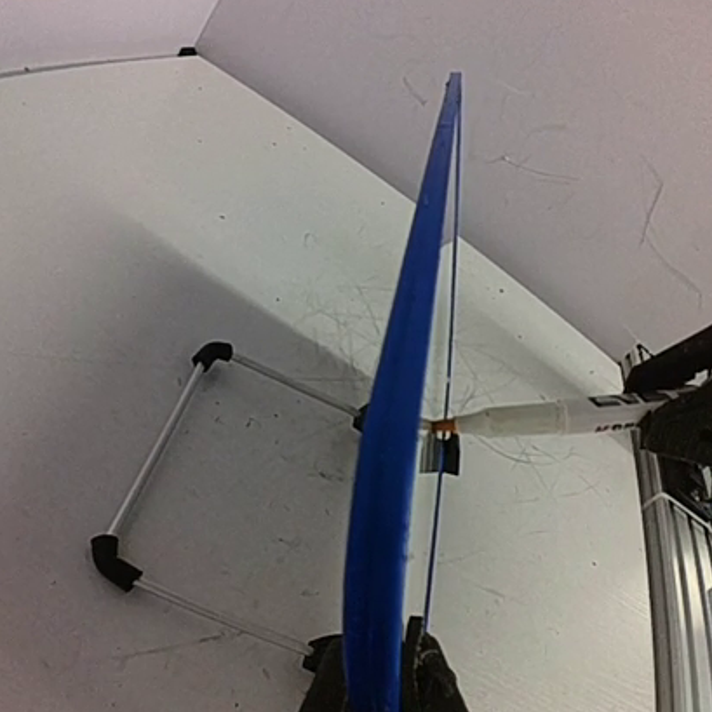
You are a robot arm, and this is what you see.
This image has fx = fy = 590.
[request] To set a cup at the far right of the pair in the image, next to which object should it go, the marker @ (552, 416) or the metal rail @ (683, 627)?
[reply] The metal rail
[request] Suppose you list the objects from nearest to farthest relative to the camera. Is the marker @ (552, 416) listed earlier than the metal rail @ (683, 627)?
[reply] Yes
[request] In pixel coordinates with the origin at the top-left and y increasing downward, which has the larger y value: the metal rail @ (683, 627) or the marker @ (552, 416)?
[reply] The metal rail
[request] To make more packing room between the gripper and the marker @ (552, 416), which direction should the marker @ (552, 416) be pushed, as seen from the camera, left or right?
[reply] Right
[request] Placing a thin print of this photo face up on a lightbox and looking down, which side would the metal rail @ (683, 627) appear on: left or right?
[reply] Right
